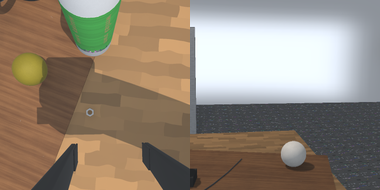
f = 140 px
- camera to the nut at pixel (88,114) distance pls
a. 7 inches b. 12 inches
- a
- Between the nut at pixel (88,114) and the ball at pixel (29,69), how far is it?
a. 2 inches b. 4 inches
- b
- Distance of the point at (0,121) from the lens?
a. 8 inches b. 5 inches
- a
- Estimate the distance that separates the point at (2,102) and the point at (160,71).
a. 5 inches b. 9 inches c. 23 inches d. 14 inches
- b
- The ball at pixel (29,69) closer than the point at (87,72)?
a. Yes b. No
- a
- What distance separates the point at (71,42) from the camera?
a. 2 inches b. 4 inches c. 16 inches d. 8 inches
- d
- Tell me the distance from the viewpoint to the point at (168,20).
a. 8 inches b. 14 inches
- a
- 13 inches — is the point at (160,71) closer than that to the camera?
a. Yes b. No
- a
